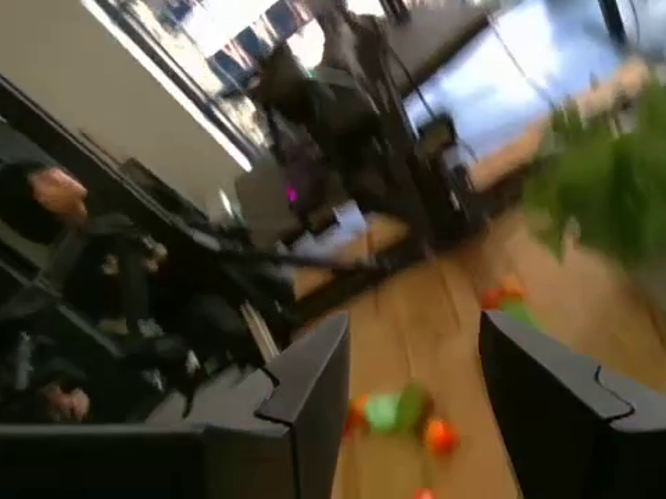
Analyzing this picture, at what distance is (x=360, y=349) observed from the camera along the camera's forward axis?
2.305 feet

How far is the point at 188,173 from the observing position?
359.7 cm

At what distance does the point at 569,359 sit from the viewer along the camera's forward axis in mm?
73

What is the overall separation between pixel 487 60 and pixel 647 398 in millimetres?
3392

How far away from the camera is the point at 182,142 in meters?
3.50

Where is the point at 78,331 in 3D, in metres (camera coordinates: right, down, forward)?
(-1.358, 0.444, 2.544)

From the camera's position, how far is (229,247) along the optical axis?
0.74 meters

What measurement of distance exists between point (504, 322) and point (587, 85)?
99.57 inches

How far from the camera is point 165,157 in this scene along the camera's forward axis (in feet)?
11.54

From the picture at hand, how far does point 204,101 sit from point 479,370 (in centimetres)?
351.6

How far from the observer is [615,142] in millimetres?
339

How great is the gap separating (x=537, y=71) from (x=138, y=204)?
2550 mm

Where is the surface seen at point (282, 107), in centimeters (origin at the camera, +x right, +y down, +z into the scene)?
(-4.8, -13.8, 44.0)

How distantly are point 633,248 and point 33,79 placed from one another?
377.2 cm

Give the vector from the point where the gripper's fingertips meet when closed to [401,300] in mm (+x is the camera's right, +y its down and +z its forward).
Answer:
(90, 63, 609)

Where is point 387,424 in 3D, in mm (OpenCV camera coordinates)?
(69, 217, 549)

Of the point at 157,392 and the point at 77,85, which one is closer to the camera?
the point at 157,392

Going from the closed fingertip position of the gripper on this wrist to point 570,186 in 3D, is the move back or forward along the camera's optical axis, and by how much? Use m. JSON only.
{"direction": "forward", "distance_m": 0.249}

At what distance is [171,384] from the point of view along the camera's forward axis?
928 mm

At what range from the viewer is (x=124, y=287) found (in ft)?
2.98

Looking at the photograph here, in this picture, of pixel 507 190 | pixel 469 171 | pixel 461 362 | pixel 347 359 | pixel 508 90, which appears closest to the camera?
pixel 347 359

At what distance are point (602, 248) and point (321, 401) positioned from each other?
360 mm

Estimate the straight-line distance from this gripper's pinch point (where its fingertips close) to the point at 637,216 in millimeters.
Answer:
307

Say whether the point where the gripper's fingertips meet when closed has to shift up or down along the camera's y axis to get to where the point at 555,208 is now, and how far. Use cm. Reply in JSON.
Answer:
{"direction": "up", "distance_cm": 5.6}

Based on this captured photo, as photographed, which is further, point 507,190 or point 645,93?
point 507,190

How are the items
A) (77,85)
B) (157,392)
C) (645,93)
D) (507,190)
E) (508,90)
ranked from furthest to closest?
(77,85), (157,392), (508,90), (507,190), (645,93)

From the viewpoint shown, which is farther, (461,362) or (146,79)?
(146,79)
